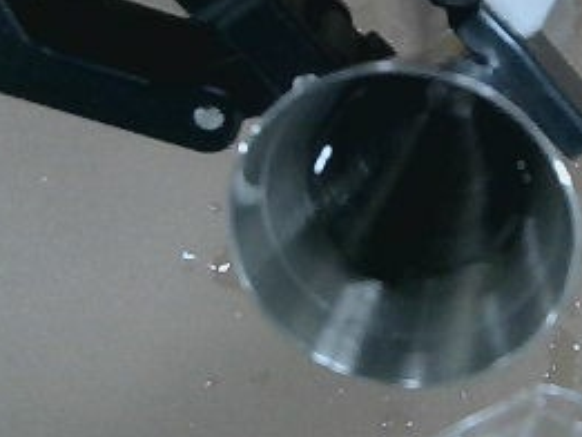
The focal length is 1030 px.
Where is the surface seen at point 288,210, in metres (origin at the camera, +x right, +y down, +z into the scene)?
(0.000, -0.001, 0.164)

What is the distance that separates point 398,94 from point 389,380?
0.049 metres

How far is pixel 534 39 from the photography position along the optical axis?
0.616 feet

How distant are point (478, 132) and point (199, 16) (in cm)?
5.4

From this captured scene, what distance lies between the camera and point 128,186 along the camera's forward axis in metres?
0.393

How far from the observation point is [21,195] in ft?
1.319

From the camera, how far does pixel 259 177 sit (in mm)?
154

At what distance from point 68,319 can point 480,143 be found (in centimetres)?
26.7

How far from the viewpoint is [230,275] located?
39.4 cm

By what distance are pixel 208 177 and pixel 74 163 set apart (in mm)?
50

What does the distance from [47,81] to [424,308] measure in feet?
0.276

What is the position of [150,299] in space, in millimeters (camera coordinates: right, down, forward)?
(-51, 30, 402)

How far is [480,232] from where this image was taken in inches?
6.68

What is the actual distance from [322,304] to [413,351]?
0.052 ft

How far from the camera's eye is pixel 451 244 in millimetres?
171

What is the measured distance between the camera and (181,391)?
40.9cm

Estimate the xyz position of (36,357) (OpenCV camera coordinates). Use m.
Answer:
(-0.095, 0.052, 0.417)

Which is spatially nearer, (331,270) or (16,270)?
(331,270)

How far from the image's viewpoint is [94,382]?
41.5 centimetres

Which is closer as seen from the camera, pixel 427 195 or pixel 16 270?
pixel 427 195
